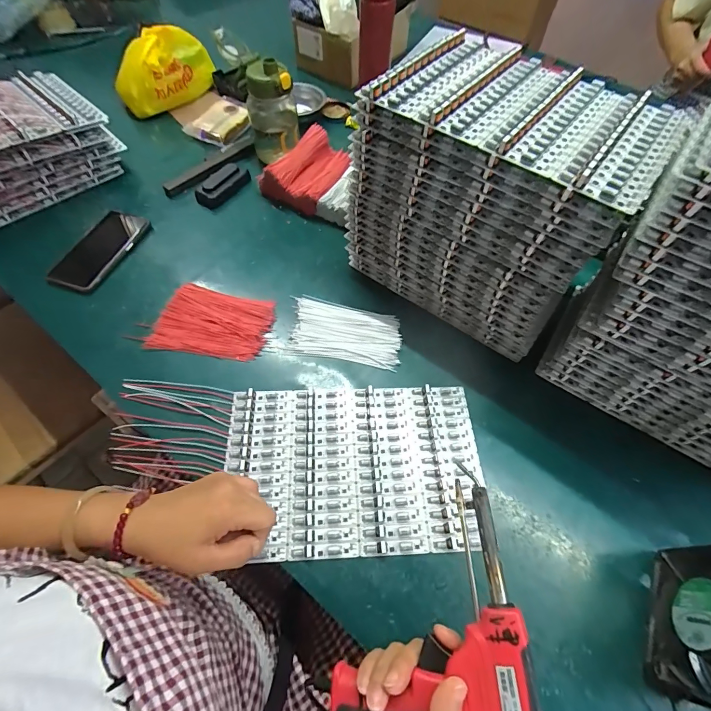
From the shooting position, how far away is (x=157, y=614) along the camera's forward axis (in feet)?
0.90

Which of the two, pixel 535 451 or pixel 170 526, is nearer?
pixel 170 526

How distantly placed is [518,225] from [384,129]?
7.22 inches

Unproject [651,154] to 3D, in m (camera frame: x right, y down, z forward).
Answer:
(0.284, -0.193, 0.355)

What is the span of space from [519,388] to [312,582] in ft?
1.16

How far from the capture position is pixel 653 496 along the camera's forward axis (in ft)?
1.44

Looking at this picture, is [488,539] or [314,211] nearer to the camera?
[488,539]

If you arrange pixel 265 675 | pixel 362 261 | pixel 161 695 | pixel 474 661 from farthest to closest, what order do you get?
pixel 362 261, pixel 265 675, pixel 474 661, pixel 161 695

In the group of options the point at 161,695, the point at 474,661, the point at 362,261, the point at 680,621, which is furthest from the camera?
the point at 362,261

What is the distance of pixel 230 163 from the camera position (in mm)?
677

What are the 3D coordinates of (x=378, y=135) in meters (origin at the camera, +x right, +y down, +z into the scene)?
(0.027, -0.252, 0.424)

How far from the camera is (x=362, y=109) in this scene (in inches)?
16.24

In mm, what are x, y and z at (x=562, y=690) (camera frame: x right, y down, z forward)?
(190, 308, 341)

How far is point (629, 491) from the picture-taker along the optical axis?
44.1cm

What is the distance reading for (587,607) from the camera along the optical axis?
37.9 cm

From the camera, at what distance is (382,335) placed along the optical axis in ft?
1.73

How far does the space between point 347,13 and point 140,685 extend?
3.412ft

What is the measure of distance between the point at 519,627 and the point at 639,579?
0.787ft

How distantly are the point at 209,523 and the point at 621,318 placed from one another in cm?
43.7

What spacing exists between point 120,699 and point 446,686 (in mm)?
207

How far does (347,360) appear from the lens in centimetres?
51.2

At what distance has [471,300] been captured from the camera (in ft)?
1.60

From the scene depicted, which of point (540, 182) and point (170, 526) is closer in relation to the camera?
point (170, 526)
